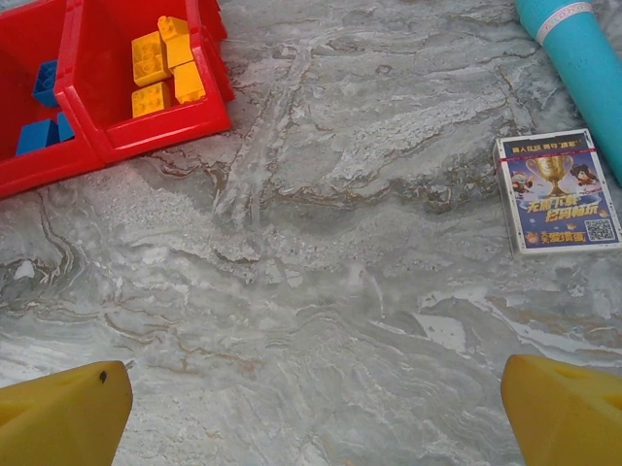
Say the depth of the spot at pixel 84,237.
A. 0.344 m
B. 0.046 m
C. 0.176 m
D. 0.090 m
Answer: A.
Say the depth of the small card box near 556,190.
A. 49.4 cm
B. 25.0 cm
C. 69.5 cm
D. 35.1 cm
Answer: B.
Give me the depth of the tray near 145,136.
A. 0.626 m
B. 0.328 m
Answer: B.
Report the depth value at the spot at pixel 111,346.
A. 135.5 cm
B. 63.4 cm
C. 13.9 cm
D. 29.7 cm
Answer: D.
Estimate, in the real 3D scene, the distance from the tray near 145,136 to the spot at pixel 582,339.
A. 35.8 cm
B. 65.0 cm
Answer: A.
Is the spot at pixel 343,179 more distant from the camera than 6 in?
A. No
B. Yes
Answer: B.
